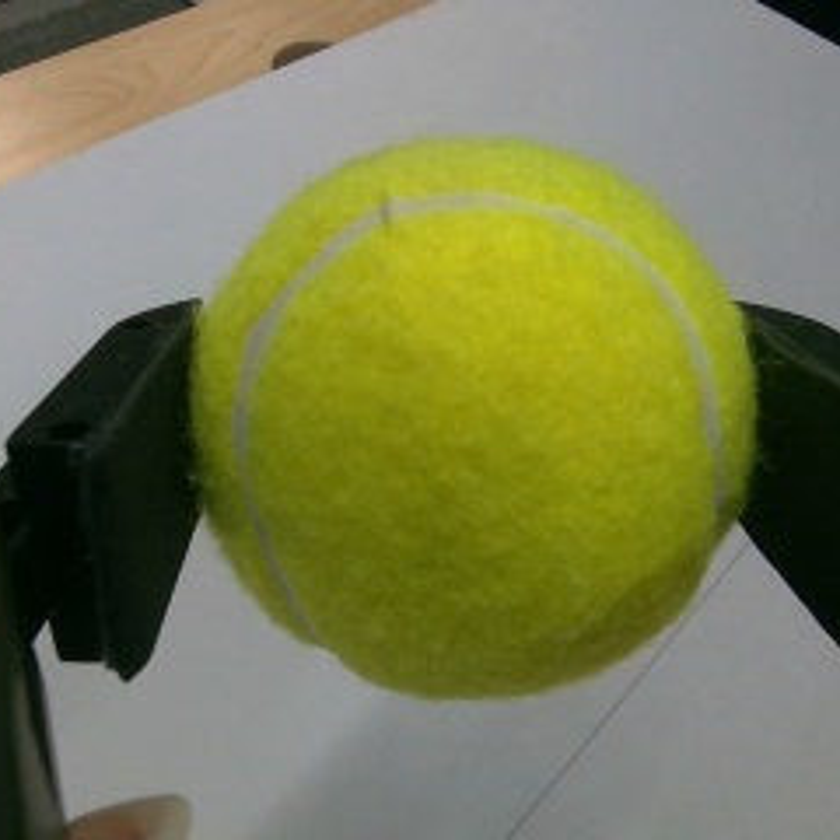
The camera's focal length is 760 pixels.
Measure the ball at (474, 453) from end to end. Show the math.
Physical span ~ 6.7 cm
Edges: (474, 138), (474, 698)
Span in pixels = 698 - 138 = 560 px
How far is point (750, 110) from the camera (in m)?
0.40
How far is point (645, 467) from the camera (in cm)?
8.2
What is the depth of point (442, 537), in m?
0.08
